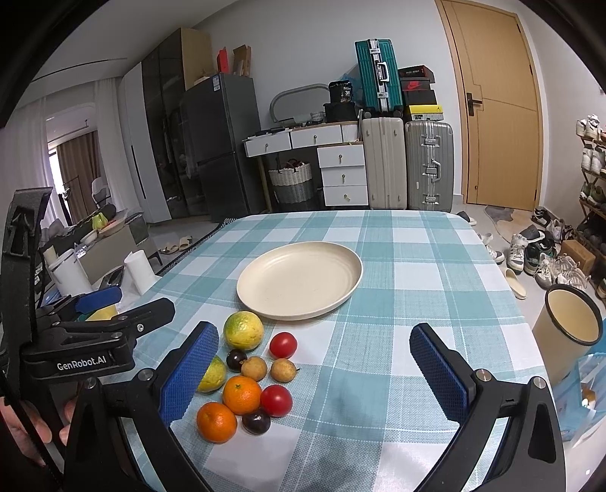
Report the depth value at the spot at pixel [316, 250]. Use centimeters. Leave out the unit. 42.6
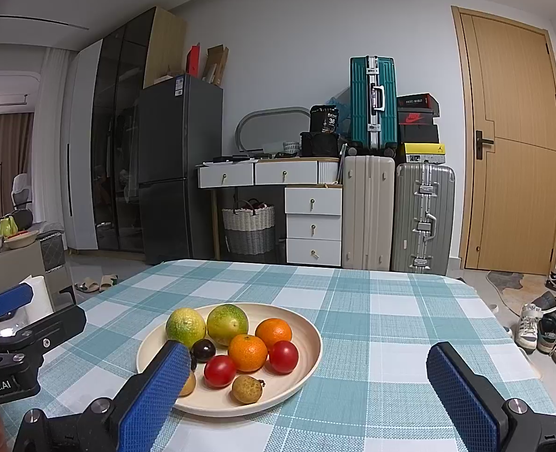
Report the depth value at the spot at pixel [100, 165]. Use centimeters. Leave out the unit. 229.9
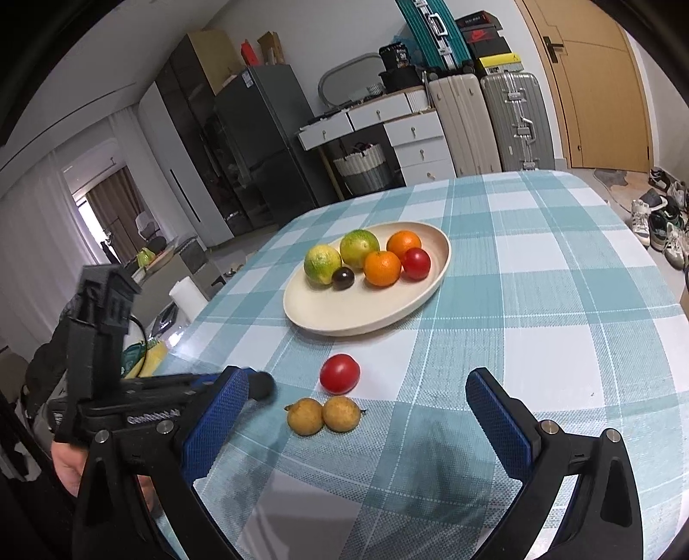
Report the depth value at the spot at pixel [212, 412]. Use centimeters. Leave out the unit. 7.6
